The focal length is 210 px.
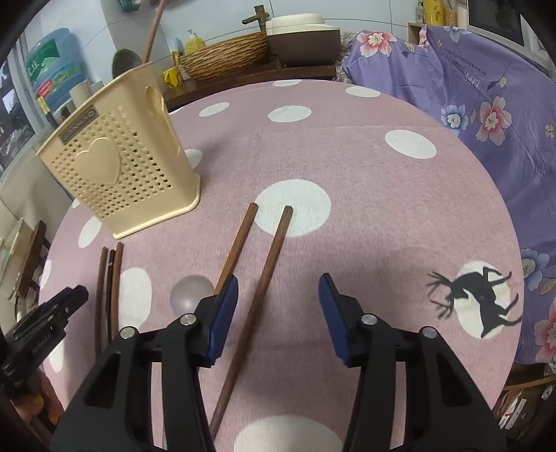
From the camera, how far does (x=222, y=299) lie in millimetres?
94

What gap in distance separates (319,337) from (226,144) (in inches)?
10.62

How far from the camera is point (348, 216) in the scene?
0.576ft

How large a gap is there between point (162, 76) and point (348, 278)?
1189 millimetres

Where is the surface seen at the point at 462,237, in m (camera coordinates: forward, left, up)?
(0.138, -0.163, -0.011)

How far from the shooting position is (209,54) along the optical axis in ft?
1.72

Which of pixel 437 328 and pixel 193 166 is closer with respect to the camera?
pixel 437 328

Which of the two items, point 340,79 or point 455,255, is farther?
point 340,79

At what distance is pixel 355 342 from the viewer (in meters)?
0.07

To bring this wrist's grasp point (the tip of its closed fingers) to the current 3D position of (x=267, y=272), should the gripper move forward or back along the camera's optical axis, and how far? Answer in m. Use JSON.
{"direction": "forward", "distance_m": 0.027}

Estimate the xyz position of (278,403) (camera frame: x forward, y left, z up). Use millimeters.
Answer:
(100, 0, -112)

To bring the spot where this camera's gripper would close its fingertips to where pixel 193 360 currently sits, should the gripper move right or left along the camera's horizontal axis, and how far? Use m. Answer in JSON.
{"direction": "left", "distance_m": 0.031}

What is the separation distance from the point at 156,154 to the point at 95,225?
0.709ft

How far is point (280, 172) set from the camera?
0.739ft

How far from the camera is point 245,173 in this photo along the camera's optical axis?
0.23 m

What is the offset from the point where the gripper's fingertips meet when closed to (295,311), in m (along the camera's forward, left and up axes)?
(0.008, -0.011, -0.023)

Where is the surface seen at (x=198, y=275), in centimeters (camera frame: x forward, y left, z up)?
(16.6, 6.6, -4.2)

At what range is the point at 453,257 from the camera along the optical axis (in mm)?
130

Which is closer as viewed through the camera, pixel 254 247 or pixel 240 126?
pixel 254 247

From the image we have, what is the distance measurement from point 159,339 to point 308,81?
0.53m

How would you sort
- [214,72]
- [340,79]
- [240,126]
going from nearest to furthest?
[240,126] < [340,79] < [214,72]

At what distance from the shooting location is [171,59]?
799 millimetres

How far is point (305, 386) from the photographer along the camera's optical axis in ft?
0.34

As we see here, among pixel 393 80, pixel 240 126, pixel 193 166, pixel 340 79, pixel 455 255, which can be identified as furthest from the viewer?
pixel 340 79

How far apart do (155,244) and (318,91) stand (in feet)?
1.27

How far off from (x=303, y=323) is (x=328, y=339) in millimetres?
21

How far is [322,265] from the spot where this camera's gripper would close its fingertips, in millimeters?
40
